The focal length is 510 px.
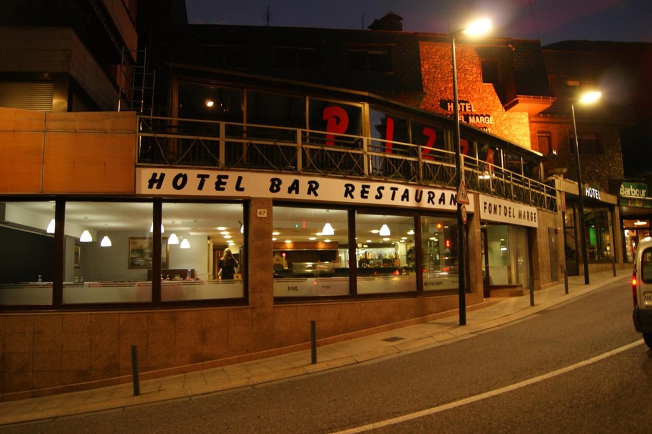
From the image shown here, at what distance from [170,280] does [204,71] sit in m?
5.37

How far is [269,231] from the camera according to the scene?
39.7 ft

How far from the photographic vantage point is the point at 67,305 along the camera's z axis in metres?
11.0

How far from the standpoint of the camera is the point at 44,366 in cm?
1038

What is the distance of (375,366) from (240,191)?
16.6 ft

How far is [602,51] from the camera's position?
3359 cm

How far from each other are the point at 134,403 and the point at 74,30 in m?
10.4

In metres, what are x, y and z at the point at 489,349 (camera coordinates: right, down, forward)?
(3.23, 2.62, 10.01)

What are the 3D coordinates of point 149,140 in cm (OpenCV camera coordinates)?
(-418, -182, 1203)

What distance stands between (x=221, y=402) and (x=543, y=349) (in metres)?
5.89

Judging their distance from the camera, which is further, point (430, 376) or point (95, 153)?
point (95, 153)

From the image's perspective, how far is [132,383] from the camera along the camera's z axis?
10.5 meters

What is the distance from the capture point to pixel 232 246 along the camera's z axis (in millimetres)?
12539

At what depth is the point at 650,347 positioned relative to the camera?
8.51m

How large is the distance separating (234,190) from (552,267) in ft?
56.4

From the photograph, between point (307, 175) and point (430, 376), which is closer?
point (430, 376)

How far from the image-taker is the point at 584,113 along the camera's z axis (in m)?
30.9

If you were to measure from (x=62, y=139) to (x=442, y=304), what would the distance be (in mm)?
10726

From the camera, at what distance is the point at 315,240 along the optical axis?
1325cm

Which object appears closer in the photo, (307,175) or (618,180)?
(307,175)

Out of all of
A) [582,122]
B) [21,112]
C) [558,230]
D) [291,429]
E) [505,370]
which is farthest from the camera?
[582,122]

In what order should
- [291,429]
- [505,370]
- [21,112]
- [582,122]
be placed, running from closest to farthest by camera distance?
1. [291,429]
2. [505,370]
3. [21,112]
4. [582,122]

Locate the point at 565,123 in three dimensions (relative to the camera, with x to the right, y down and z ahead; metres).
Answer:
(14.13, -5.52, 29.83)
